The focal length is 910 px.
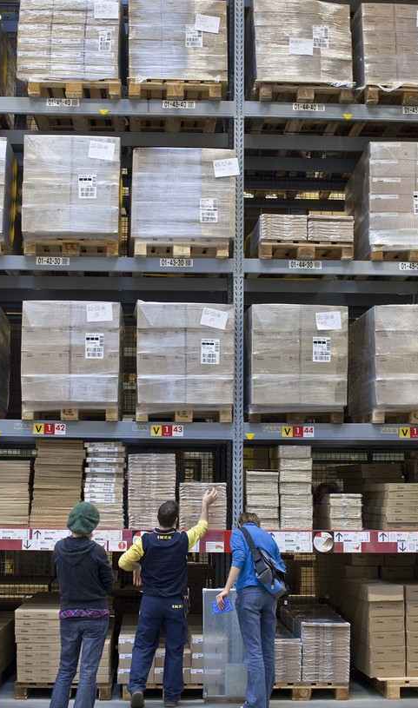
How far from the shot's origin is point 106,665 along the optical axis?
26.0ft

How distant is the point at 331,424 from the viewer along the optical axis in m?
8.42

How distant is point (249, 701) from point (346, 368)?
293cm

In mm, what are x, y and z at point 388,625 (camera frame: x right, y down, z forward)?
(1609, 2425, 8224)

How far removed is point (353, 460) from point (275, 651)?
10.8 feet

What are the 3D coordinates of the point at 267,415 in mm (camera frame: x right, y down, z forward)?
(565, 598, 8858)

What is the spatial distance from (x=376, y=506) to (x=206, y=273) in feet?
8.98

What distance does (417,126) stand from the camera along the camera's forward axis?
9.41 metres

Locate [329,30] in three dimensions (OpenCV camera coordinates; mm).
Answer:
(1153, -3086, 8623)

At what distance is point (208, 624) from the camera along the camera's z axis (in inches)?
313

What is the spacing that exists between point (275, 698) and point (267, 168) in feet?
17.4

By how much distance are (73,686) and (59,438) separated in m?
2.28

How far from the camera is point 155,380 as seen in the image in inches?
318

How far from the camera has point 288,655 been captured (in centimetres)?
806

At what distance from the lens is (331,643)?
8.08 metres

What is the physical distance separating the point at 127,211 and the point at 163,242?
181 centimetres

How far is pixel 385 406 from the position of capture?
26.8 ft

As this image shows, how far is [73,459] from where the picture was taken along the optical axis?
327 inches
